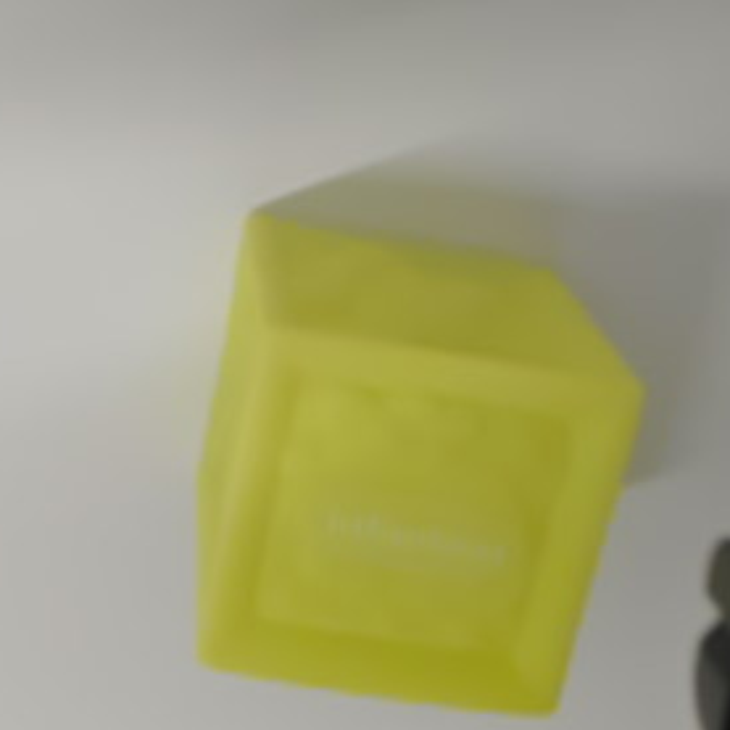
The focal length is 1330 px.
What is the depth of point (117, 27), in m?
0.225
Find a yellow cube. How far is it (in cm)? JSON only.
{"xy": [425, 417], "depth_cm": 19.0}
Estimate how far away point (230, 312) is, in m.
0.237
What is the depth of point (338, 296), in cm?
20.4
